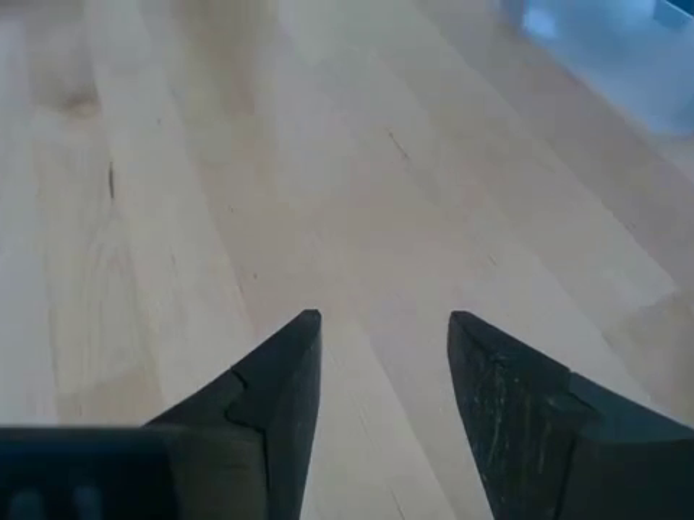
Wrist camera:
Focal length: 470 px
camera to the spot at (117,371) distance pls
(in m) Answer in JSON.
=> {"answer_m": 0.215}
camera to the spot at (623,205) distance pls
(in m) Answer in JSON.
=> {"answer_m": 0.238}
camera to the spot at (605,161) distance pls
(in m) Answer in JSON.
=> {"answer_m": 0.254}
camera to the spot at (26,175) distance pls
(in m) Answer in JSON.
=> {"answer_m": 0.287}
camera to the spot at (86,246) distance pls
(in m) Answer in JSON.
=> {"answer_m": 0.255}
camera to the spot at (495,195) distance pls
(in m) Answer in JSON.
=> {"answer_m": 0.249}
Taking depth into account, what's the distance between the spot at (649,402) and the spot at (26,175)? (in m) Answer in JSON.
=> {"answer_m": 0.356}
